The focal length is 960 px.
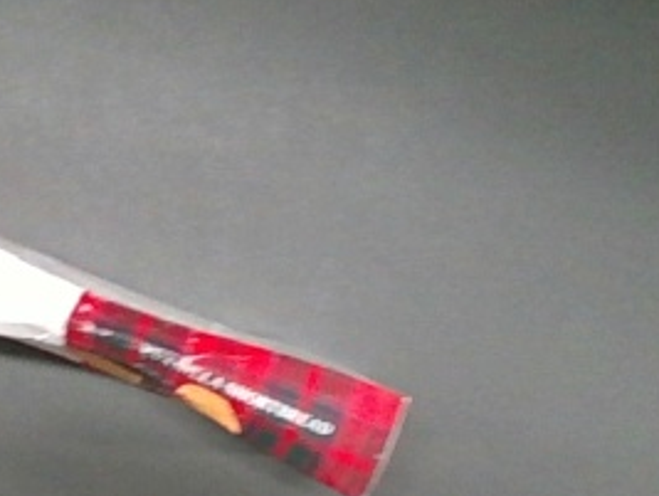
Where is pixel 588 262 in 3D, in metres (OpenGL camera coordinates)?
(0.113, -0.008, -0.456)

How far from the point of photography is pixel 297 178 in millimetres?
442

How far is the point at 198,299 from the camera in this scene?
1.425 ft

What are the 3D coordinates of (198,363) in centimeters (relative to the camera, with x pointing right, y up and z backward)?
(-5.3, -4.6, -38.2)

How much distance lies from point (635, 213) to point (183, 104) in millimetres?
206

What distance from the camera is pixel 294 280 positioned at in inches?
17.32

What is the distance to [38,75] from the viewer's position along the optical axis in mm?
429

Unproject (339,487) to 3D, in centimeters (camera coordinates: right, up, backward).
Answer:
(0.4, -10.4, -41.3)

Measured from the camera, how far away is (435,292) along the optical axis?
44.7cm

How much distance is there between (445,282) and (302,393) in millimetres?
94

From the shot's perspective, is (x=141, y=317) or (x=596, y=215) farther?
(x=596, y=215)

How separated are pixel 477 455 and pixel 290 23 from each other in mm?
212

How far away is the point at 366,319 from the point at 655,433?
0.141 metres

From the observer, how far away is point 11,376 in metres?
0.423

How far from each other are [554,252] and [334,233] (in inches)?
3.87

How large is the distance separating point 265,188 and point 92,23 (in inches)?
4.19

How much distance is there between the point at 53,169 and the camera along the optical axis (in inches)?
16.88

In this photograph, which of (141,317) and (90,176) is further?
(90,176)

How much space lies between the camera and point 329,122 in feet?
1.457

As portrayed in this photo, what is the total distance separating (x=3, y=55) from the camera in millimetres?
428
